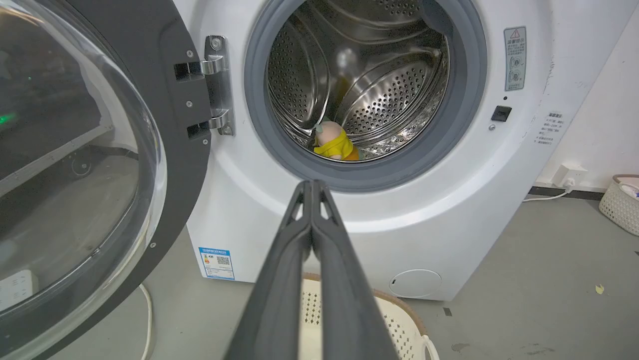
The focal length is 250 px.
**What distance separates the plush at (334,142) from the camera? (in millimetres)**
559 millimetres

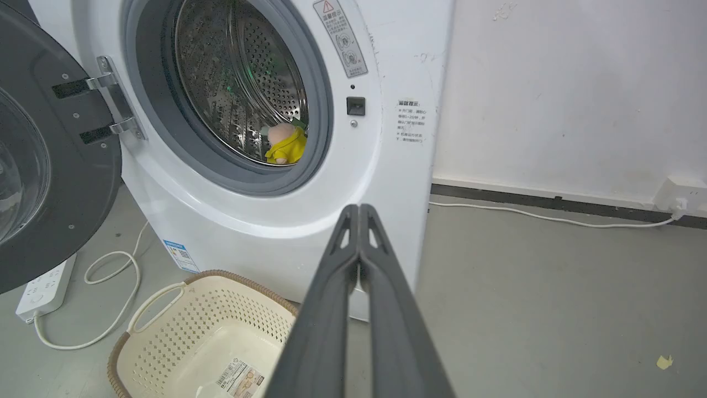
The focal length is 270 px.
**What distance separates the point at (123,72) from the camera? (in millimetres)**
415 millimetres

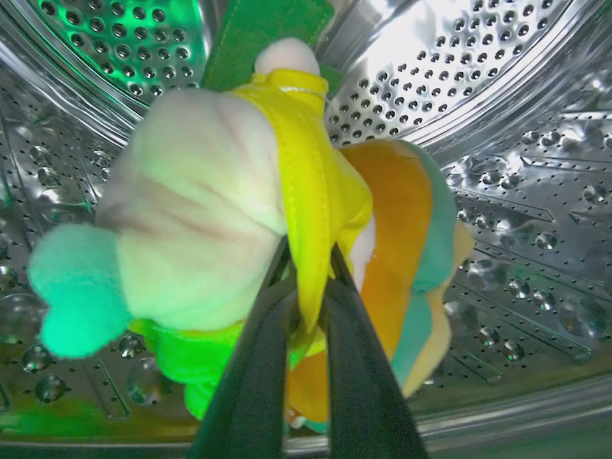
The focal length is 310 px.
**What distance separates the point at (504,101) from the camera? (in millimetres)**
282 millimetres

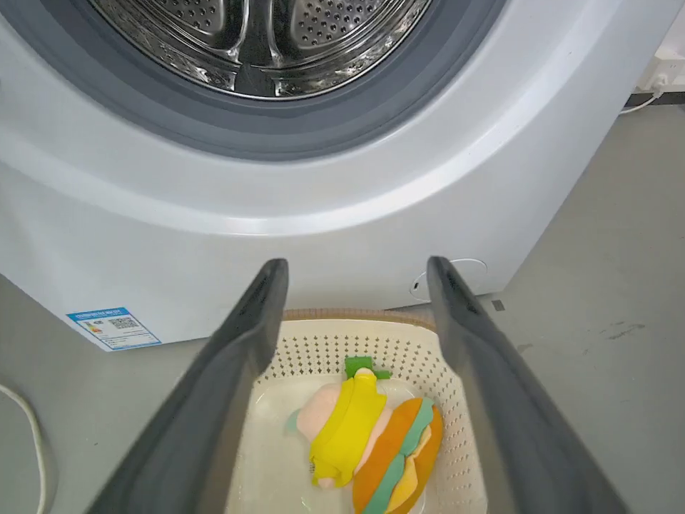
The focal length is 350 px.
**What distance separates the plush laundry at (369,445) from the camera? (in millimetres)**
385 millimetres

